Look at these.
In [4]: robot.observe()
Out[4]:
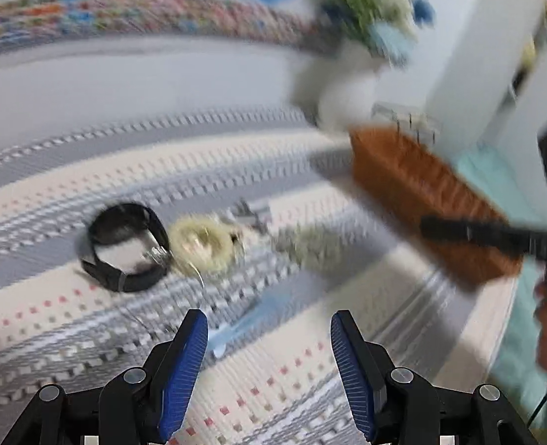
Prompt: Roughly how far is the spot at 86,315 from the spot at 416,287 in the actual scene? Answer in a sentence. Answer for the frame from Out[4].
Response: The spot at 86,315 and the spot at 416,287 sit about 30.8 cm from each other.

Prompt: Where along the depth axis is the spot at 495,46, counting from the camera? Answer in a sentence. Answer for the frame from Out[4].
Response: The depth of the spot at 495,46 is 64.3 cm.

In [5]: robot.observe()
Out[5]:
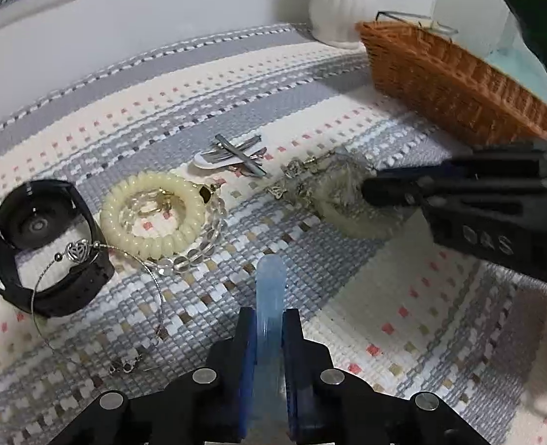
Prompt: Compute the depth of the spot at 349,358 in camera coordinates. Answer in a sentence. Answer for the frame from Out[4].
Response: The depth of the spot at 349,358 is 8.8 cm.

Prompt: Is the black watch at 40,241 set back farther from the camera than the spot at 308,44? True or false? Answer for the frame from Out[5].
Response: False.

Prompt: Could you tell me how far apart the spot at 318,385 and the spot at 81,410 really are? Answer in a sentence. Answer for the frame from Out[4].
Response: The spot at 318,385 and the spot at 81,410 sit about 16.8 cm from each other.

